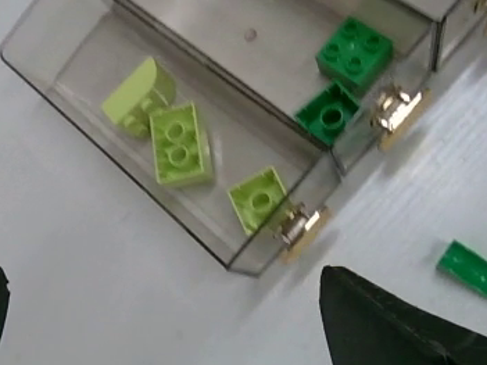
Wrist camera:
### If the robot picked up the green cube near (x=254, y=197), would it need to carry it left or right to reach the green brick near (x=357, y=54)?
Right.

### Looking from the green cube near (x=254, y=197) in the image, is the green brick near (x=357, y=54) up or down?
Up.

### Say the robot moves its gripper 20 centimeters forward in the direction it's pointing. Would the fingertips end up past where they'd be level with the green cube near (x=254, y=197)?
Yep.

